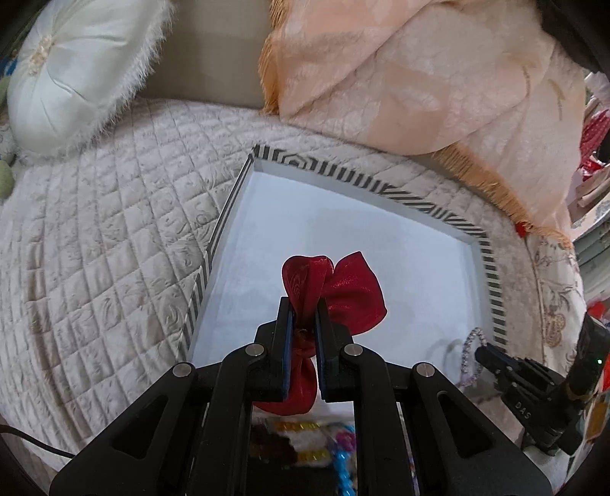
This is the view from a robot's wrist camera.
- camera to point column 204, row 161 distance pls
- approximately 24.2 centimeters
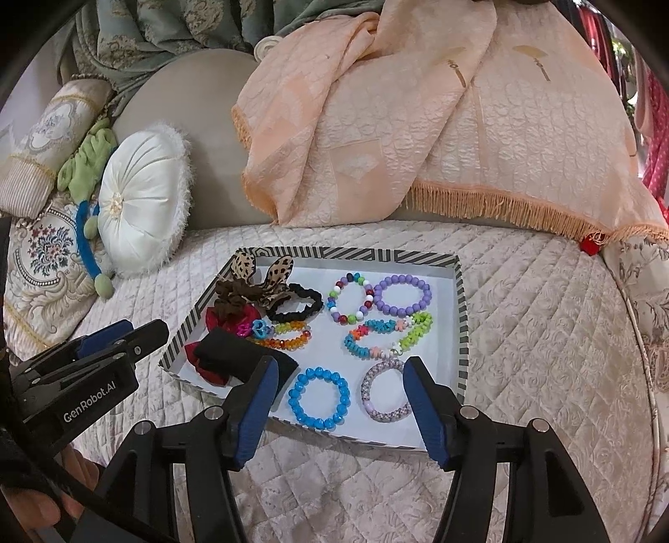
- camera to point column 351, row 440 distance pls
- approximately 17.5 centimeters
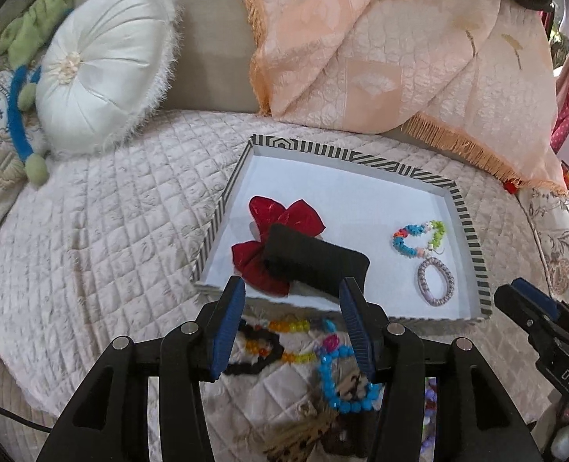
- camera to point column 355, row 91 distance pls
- approximately 35.9 centimeters
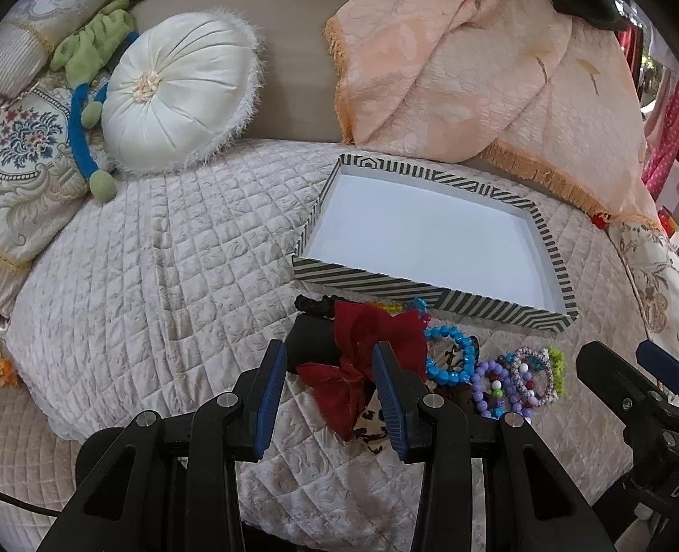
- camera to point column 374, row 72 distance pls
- approximately 38.1 centimeters
